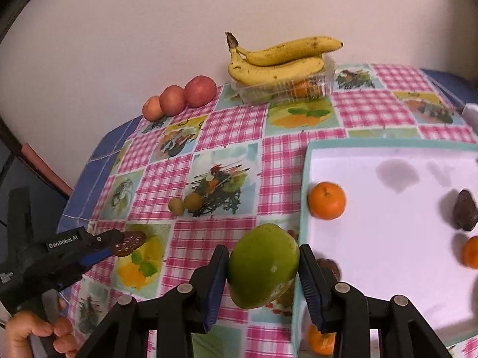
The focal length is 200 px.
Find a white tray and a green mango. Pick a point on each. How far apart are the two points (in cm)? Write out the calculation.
White tray: at (394, 235), depth ≈ 17.6 cm
Green mango: at (263, 265), depth ≈ 9.3 cm
Difference across the image ≈ 13.8 cm
Depth difference = 17.6 - 9.3 = 8.3 cm
Straight-line distance = √(difference across the image² + depth difference²) = √(13.8² + 8.3²) = 16.1 cm
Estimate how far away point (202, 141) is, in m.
0.34
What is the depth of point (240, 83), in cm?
31.2
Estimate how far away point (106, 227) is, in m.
0.32
